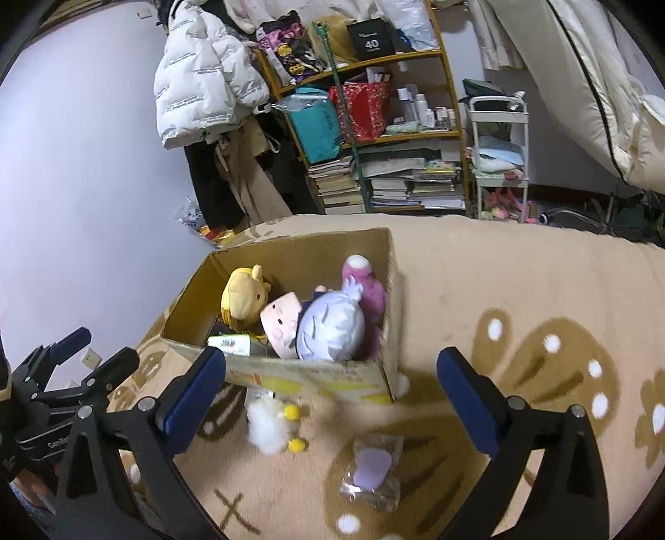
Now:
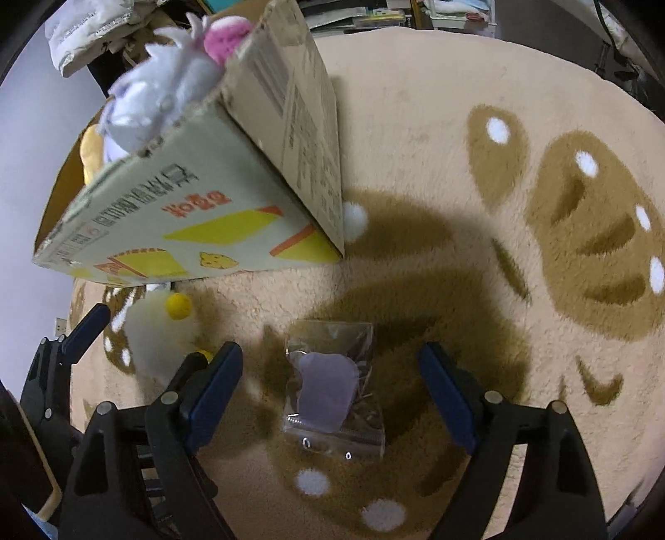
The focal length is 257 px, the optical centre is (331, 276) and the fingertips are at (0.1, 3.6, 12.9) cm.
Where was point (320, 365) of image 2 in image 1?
[371, 456]
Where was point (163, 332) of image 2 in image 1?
[280, 424]
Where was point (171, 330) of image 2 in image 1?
[284, 425]
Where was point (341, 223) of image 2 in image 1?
[396, 386]
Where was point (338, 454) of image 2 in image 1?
[371, 504]
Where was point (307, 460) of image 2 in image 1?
[349, 509]
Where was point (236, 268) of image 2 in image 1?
[331, 398]
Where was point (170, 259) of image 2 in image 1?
[297, 386]
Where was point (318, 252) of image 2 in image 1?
[382, 400]
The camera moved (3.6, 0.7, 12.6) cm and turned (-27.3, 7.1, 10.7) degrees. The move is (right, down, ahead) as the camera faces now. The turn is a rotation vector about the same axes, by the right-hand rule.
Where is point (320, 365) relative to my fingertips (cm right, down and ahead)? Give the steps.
In image 1: (371, 456)
Lens distortion: too large to triangulate
Depth ≈ 12.0 cm
Right of the camera ≈ -0.5 cm
Down from the camera ≈ 4.4 cm
From the fingertips = (right, down, depth) - fingertips = (-0.5, 4.4, 12.0) - (0.1, 3.6, 12.9) = (-0.6, 0.8, -0.9) cm
If I closed now, would that point be between the fingertips? yes
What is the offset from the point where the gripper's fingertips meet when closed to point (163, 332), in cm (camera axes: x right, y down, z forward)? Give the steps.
In image 1: (280, 424)
Lens distortion: too large to triangulate
Depth ≈ 12.4 cm
Right of the camera ≈ -9.8 cm
Down from the camera ≈ 3.3 cm
From the fingertips = (right, down, depth) - fingertips = (-9.8, 3.3, 12.4) - (0.1, 3.6, 12.9) = (-9.9, -0.3, -0.5) cm
If I closed now, would that point be between the fingertips? no
